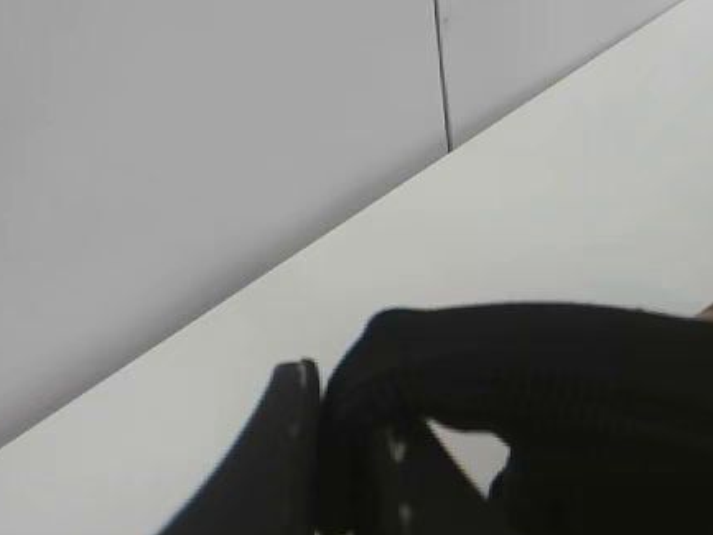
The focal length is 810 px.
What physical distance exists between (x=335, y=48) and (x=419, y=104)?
3.48 inches

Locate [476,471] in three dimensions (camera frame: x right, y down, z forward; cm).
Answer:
(5.0, 8.5, 34.9)

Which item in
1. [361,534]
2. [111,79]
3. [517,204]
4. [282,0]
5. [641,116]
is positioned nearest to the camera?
[361,534]

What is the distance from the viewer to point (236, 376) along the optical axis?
42.4 cm

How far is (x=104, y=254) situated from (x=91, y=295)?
0.024 metres

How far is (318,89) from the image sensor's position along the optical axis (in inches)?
18.43

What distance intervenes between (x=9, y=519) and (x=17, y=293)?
0.343 feet

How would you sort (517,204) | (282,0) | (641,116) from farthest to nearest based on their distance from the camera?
1. (641,116)
2. (517,204)
3. (282,0)

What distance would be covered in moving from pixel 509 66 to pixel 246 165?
22.4 centimetres

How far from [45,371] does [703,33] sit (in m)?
0.528

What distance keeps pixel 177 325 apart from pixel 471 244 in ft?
0.587

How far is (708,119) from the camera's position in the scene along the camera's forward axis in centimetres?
53.8

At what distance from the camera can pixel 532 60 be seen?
0.587 meters

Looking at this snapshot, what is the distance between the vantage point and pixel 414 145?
1.784ft

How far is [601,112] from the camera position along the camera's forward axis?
563 millimetres

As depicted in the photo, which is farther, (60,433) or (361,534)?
(60,433)

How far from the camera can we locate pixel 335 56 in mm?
465

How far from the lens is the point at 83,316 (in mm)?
429

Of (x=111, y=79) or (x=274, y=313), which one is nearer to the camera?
(x=111, y=79)

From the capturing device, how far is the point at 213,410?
16.11 inches

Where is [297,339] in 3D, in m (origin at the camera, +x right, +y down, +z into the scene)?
(-0.032, 0.039, 0.437)

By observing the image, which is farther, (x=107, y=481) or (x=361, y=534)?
(x=107, y=481)

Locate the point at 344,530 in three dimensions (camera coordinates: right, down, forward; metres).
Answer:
(-0.002, 0.034, 0.107)
